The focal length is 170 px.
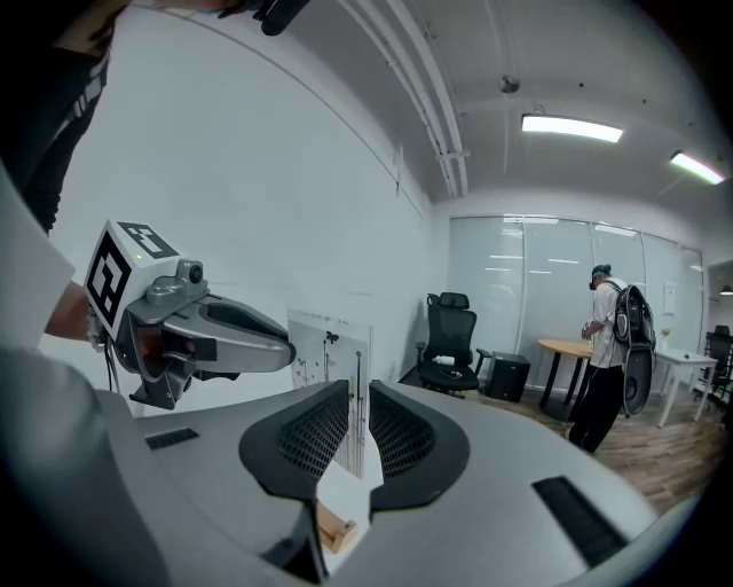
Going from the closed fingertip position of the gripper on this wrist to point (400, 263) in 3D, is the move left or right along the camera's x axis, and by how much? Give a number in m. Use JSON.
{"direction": "right", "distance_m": 0.321}

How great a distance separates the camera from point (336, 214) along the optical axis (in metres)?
0.87

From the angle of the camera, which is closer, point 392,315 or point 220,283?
point 220,283

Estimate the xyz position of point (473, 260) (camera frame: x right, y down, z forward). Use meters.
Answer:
(1.452, -0.460, 2.099)

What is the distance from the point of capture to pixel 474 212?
2.05 meters

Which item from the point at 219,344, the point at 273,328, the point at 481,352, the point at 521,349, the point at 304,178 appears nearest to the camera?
the point at 219,344

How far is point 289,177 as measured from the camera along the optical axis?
0.62 m

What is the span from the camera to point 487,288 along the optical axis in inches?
78.80

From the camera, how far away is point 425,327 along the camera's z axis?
2.44 m

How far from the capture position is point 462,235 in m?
2.17

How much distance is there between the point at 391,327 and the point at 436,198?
2.10 m

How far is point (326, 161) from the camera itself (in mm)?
767

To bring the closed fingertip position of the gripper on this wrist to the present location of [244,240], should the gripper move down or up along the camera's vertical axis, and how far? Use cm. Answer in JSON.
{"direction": "up", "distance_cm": 24.5}

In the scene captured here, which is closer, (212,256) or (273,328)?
(273,328)

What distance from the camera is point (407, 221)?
5.321 feet

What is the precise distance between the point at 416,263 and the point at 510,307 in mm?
1370

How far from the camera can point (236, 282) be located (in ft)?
1.69

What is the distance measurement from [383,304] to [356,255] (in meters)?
0.48

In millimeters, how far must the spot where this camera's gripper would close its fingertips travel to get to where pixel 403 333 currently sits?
1738

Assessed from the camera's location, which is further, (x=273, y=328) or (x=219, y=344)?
(x=273, y=328)

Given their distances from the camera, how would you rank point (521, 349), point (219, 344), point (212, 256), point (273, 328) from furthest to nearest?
point (521, 349) > point (212, 256) > point (273, 328) > point (219, 344)

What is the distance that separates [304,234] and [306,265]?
0.457ft

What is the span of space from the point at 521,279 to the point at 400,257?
5.497 ft

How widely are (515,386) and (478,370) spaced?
723 mm

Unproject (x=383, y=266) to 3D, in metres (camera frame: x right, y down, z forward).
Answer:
(0.132, -0.216, 1.303)

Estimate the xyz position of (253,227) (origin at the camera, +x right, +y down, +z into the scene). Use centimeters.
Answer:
(-40.7, -24.5, 54.4)

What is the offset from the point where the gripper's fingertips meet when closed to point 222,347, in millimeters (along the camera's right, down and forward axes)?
(-97, -14, -4)
